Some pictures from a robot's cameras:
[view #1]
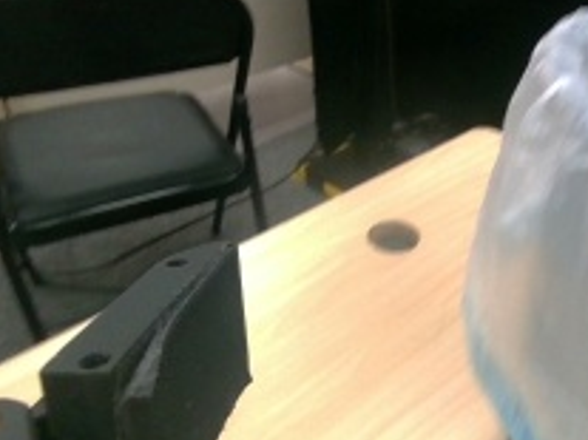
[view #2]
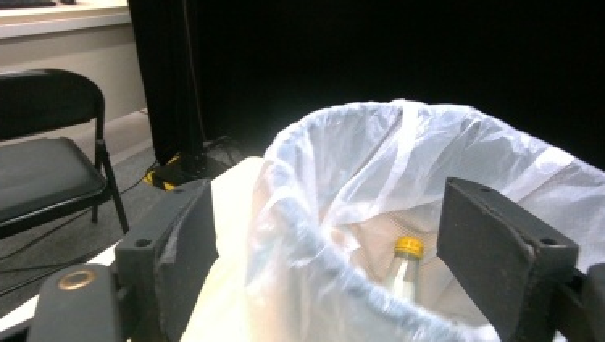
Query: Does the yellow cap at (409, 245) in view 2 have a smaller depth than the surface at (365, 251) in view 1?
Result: yep
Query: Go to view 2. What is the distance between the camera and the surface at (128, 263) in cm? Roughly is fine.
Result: 6 cm
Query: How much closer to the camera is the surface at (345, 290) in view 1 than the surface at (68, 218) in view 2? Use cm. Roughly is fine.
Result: 86 cm
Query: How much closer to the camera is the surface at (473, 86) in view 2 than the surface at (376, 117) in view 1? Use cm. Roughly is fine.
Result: 52 cm
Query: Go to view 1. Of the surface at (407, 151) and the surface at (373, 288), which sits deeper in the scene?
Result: the surface at (407, 151)
